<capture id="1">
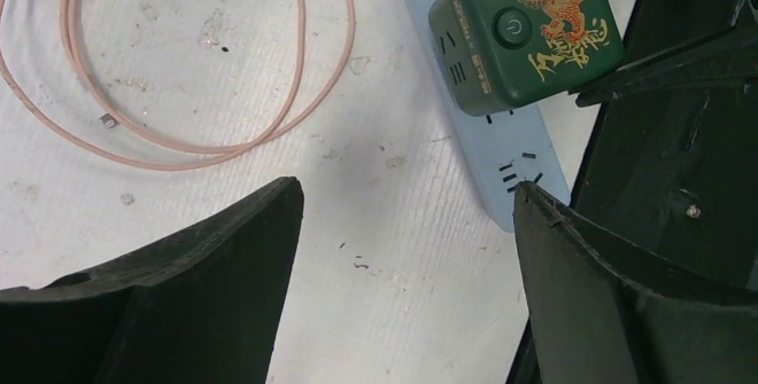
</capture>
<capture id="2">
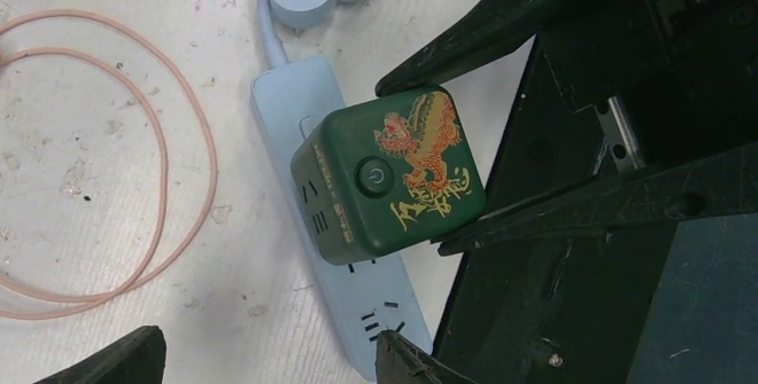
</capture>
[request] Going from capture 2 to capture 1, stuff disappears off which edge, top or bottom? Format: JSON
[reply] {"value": "top"}
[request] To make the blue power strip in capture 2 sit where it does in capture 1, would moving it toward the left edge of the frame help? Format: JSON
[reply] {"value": "no"}
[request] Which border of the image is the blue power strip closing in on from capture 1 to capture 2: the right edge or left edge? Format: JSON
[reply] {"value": "left edge"}
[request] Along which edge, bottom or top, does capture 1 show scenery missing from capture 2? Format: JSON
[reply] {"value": "bottom"}
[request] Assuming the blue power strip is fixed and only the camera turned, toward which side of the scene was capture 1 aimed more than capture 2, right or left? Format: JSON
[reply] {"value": "left"}
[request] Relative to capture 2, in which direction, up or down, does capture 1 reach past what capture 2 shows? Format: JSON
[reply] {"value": "down"}
